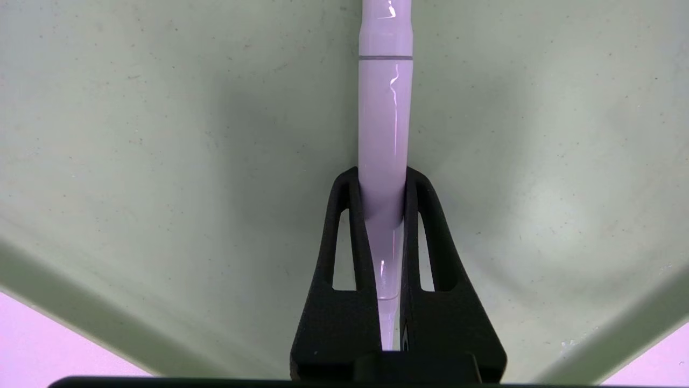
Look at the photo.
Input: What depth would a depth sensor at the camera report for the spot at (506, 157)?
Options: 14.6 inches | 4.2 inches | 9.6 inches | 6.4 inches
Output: 4.2 inches
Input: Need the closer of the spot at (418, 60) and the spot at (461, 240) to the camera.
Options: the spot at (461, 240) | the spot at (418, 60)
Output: the spot at (418, 60)
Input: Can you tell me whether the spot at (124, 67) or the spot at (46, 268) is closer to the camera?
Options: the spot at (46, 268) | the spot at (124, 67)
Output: the spot at (124, 67)
